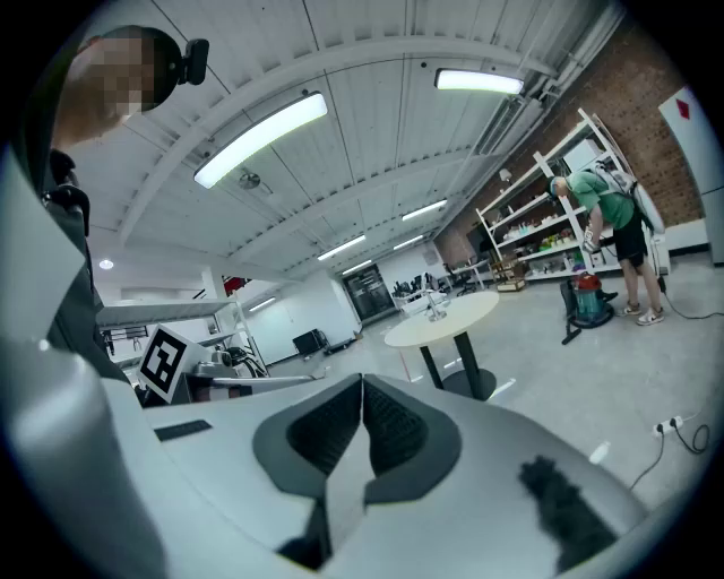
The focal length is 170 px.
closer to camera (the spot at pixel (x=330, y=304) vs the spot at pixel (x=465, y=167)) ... The spot at pixel (x=465, y=167)
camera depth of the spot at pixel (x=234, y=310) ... 4.78 meters
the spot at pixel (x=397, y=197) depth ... 3.44 meters
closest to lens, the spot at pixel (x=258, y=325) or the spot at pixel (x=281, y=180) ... The spot at pixel (x=281, y=180)
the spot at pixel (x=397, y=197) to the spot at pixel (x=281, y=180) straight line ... 2.51 meters
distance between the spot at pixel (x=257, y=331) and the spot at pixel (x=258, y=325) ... 0.25 meters
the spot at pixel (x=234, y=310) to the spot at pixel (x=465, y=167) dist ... 7.57 meters
